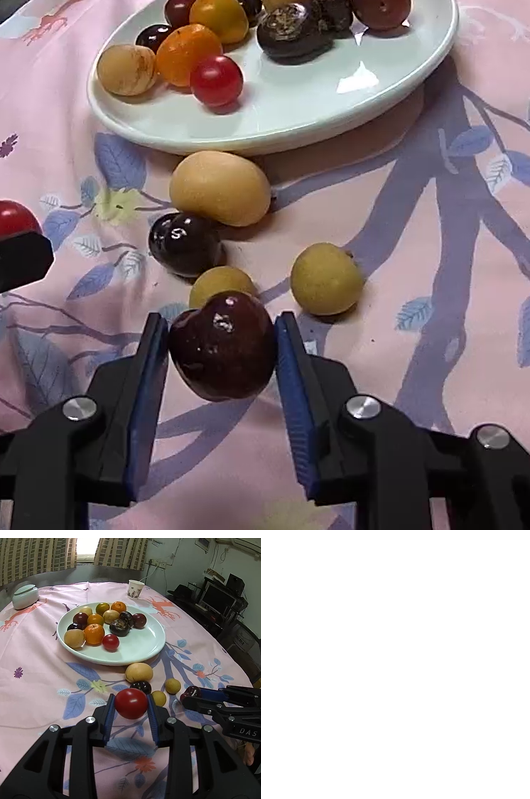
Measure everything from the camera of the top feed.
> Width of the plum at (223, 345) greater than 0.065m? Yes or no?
No.
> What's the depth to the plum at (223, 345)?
0.108m.
